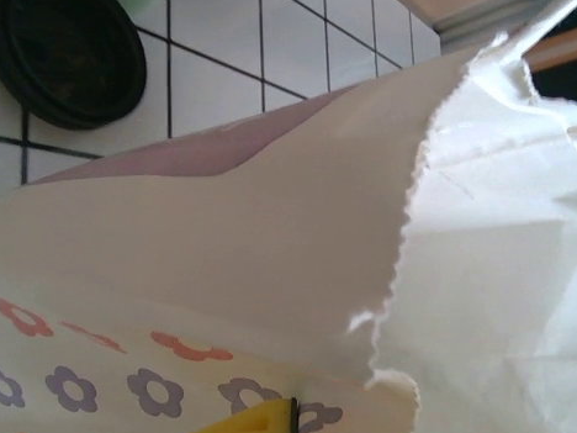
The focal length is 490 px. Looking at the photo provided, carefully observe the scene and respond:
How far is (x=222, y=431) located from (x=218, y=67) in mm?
371

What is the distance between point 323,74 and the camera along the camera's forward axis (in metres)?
0.520

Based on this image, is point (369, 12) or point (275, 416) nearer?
point (275, 416)

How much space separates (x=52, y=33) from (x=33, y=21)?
12 millimetres

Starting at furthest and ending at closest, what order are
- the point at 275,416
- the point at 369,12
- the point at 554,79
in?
the point at 554,79 → the point at 369,12 → the point at 275,416

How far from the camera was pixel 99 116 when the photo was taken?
290 mm

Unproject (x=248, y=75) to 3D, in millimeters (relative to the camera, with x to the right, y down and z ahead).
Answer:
(-35, -122, 433)

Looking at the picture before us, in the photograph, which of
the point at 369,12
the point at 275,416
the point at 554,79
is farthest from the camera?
the point at 554,79

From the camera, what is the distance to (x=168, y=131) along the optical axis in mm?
361

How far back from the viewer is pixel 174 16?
1.248 ft

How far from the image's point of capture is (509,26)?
75.3 cm

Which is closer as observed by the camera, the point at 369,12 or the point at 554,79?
the point at 369,12

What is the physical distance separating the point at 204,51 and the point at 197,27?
0.019 m

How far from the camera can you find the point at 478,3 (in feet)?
2.500

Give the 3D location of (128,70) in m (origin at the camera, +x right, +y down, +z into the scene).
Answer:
(-0.101, -0.092, 0.313)

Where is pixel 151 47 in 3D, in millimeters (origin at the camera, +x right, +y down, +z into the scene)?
(-100, -122, 361)

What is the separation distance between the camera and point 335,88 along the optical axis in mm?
534

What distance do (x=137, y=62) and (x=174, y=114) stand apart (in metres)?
0.059

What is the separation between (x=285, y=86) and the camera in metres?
0.469

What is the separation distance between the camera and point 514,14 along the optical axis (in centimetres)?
74.2

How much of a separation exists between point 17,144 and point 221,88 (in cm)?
17.3

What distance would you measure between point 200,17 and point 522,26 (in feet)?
1.828
